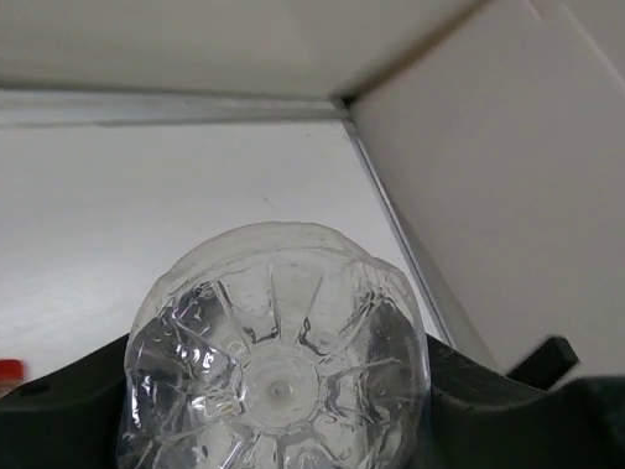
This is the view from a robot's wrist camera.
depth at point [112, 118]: 0.544 metres
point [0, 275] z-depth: 0.404 metres
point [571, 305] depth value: 0.781 metres
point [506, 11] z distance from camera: 0.773 metres
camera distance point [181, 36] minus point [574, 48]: -0.181 metres
